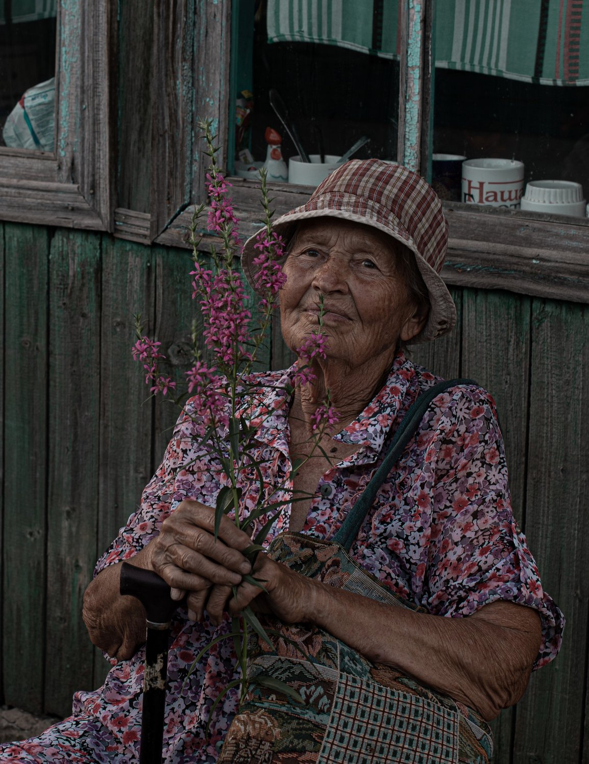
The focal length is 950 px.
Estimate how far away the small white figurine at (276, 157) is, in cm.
299.2
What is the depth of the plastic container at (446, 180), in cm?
273.4
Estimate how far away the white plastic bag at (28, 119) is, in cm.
339.1
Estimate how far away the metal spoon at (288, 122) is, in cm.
297.9
